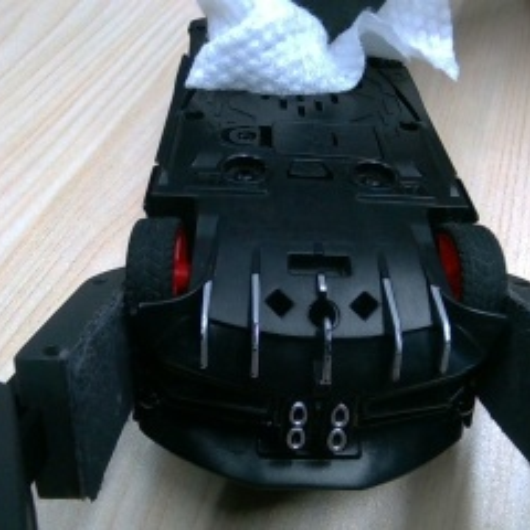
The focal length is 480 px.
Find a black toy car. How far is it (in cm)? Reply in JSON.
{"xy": [316, 283], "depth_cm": 7.4}
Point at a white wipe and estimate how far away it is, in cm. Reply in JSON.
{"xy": [268, 54], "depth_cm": 10.8}
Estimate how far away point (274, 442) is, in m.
0.077
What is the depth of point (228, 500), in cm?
10.3
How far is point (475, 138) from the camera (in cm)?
16.0
